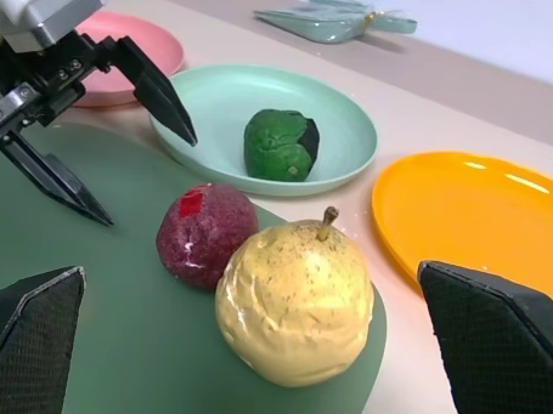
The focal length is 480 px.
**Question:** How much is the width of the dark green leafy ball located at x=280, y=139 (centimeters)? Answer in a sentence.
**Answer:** The real-world width of the dark green leafy ball located at x=280, y=139 is close to 5.4 cm.

